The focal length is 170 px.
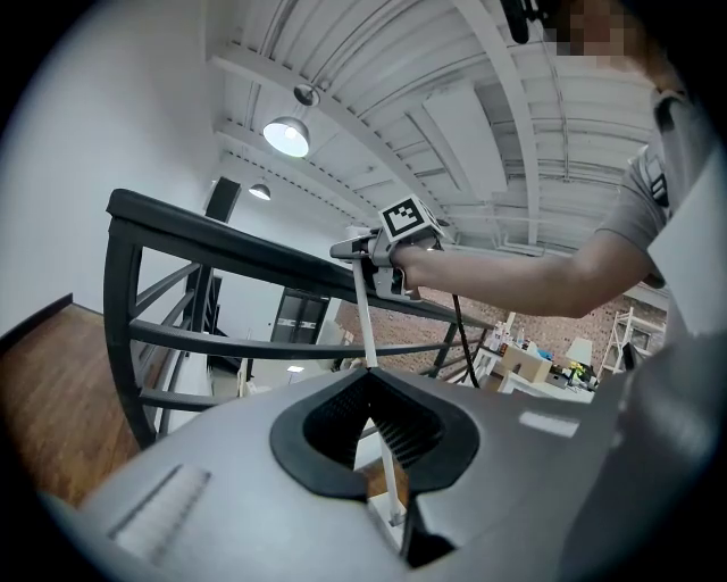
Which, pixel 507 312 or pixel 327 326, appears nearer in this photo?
pixel 507 312

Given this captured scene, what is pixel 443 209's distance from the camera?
11.078ft

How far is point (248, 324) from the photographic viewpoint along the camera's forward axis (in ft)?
15.790

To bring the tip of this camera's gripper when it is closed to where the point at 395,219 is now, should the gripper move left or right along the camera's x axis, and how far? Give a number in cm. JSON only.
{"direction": "right", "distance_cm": 4.1}

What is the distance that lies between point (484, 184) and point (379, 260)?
99.27 inches

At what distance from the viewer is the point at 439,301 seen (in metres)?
4.158

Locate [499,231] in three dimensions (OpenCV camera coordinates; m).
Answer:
(2.623, -1.043, 2.723)

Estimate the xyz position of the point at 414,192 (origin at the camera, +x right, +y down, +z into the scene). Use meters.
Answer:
(0.892, -1.626, 2.732)

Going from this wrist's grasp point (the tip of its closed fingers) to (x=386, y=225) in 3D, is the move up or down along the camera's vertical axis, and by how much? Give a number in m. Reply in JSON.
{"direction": "up", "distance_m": 0.143}

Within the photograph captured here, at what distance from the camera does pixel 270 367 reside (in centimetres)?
497.6

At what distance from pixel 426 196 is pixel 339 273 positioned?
3304 millimetres

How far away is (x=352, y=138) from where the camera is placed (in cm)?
188.2

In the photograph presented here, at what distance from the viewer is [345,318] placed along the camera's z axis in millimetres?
6501

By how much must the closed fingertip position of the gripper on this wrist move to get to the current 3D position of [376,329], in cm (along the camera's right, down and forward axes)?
(42.0, 133.7, 523.1)

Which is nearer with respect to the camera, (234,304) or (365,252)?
(365,252)

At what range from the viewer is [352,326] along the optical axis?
20.135ft

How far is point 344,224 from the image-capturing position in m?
5.956

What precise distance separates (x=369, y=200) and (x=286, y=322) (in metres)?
4.892

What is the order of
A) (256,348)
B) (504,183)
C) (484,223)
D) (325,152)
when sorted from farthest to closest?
(484,223)
(325,152)
(504,183)
(256,348)

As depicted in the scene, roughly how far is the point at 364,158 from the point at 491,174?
209.2 centimetres

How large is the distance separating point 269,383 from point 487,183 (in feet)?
22.133

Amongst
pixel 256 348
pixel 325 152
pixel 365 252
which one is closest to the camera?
pixel 365 252

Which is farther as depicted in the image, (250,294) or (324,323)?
(324,323)

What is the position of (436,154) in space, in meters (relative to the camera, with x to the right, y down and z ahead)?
(0.889, -1.588, 1.682)

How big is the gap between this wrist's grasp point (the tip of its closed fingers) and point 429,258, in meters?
0.183

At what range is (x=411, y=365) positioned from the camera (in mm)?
4183

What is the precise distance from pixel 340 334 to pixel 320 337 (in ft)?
3.566
